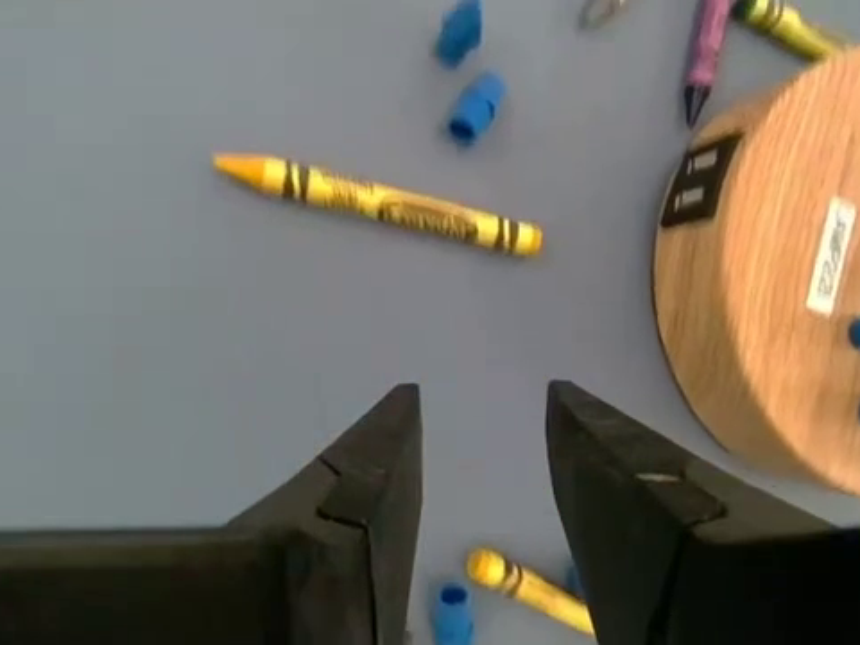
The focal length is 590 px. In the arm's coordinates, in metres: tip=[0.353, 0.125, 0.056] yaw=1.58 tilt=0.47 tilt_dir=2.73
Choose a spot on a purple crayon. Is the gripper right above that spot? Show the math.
Purple crayon: at (701, 61)
Where the gripper would land: (419, 398)
Offset right in the picture ≈ 0.092 m
Offset up in the picture ≈ 0.107 m
Picture right, in the arm's axes = (cos(yaw), sin(yaw)) = (cos(1.58), sin(1.58)) = (-0.009, 1.000)
Picture up, in the arm's axes = (-sin(yaw), cos(yaw)) = (-1.000, -0.009)
Move = offset right · picture right + offset up · picture up = 0.092 · (-0.009, 1.000) + 0.107 · (-1.000, -0.009) = (-0.108, 0.091) m
Target = tip + move = (0.353, 0.125) + (-0.108, 0.091) = (0.245, 0.216) m
Length of the move = √((-0.108)² + 0.091²) = 0.141 m
Lined up (within 0.02 m)? 0.141 ≥ 0.02, so no
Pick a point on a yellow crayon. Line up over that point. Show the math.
Yellow crayon: at (307, 185)
Where the gripper would land: (419, 398)
Offset right in the picture ≈ -0.032 m
Offset up in the picture ≈ 0.057 m
Picture right, in the arm's axes = (cos(yaw), sin(yaw)) = (cos(1.58), sin(1.58)) = (-0.009, 1.000)
Picture up, in the arm's axes = (-sin(yaw), cos(yaw)) = (-1.000, -0.009)
Move = offset right · picture right + offset up · picture up = -0.032 · (-0.009, 1.000) + 0.057 · (-1.000, -0.009) = (-0.057, -0.033) m
Target = tip + move = (0.353, 0.125) + (-0.057, -0.033) = (0.296, 0.092) m
Length of the move = √((-0.057)² + (-0.033)²) = 0.066 m
Lined up before the move (within 0.02 m)? 0.066 ≥ 0.02, so no
